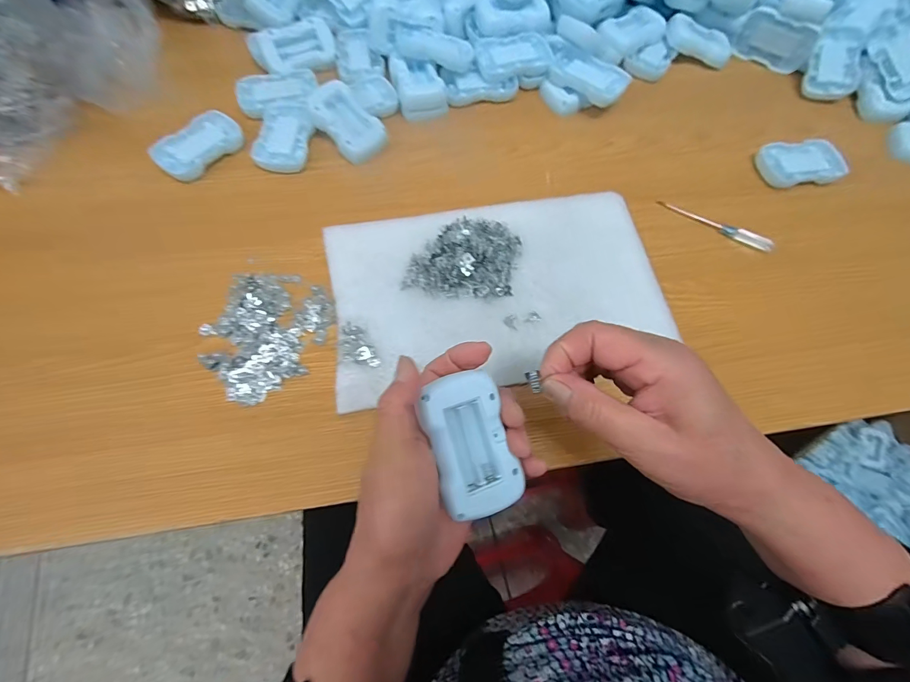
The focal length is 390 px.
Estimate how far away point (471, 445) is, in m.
0.234
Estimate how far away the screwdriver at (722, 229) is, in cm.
41.0
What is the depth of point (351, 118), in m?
0.412
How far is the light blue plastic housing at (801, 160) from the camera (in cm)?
43.9
